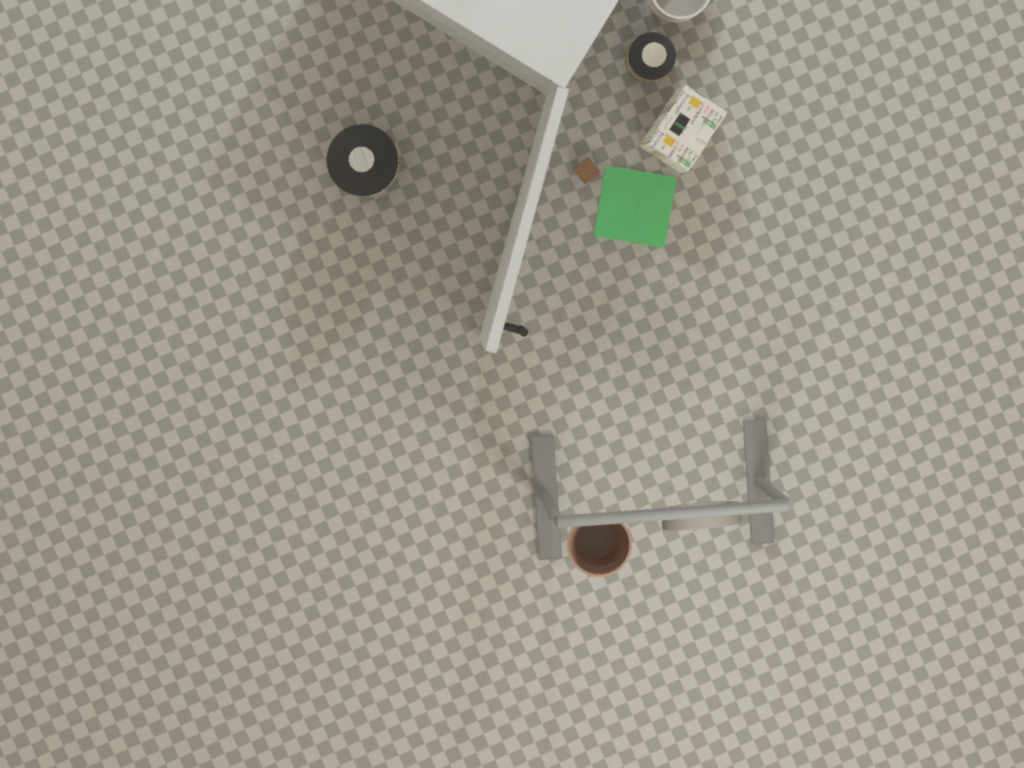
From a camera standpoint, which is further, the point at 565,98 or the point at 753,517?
the point at 753,517

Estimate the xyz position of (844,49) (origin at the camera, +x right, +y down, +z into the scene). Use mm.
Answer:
(427, -429, 5094)

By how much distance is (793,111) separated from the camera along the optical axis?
16.718ft

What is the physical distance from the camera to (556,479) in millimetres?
5099

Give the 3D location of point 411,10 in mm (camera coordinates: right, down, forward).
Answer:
(-128, -476, 5062)

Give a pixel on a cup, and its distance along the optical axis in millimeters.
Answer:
(599, 548), 4810 millimeters

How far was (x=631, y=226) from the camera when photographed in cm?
509.3

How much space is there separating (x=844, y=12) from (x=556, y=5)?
1.898 feet

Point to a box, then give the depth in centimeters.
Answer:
(683,129), 491.3 centimeters

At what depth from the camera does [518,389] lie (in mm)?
5103

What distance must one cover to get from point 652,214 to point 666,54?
0.751 feet

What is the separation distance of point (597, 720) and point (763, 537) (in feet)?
1.05

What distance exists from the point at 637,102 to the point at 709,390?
1.251ft

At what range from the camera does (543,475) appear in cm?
509.6

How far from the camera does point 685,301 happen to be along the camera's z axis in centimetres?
510.3

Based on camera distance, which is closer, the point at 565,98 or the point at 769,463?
the point at 565,98

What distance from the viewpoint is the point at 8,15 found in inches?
199.47

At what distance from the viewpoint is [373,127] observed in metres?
4.85
